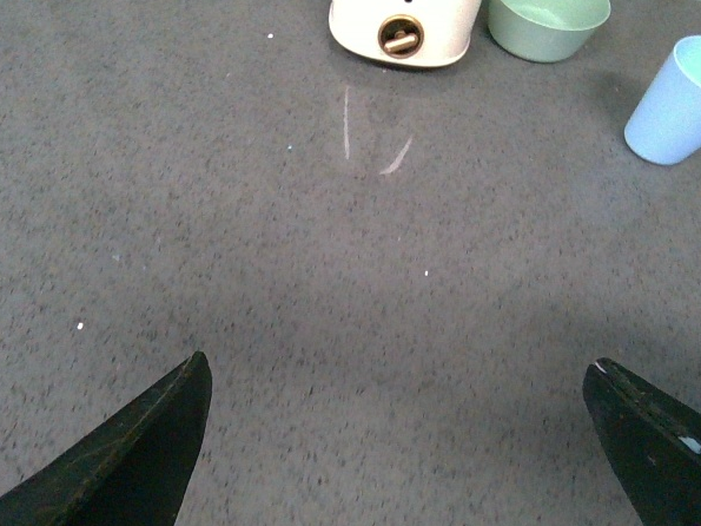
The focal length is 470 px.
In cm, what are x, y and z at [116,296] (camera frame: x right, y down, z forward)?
(-15.2, 2.2, 30.3)

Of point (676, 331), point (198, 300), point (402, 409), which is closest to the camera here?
point (402, 409)

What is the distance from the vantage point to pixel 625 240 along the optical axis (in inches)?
14.57

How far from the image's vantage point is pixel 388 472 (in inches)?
10.33

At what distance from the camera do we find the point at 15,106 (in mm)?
377

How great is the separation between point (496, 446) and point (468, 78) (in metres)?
0.33

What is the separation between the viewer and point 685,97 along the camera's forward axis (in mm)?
360

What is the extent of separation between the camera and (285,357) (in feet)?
0.96

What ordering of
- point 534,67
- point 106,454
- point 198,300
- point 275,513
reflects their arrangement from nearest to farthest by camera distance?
point 106,454
point 275,513
point 198,300
point 534,67

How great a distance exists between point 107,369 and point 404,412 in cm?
17.9

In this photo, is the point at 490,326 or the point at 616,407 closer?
the point at 616,407

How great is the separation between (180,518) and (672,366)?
0.32 m

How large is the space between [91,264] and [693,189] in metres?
0.49

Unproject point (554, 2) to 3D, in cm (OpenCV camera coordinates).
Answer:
(21.8, -27.8, 50.4)

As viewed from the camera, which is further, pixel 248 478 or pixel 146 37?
pixel 146 37

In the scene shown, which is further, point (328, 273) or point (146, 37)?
point (146, 37)

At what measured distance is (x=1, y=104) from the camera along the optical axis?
1.239 feet

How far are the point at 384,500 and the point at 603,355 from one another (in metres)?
0.18

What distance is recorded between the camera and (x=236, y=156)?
372mm

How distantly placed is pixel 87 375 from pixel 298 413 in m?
0.13

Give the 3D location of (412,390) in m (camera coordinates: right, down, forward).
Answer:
(0.039, 0.079, 0.288)

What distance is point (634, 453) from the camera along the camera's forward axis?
85 mm

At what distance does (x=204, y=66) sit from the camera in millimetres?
421
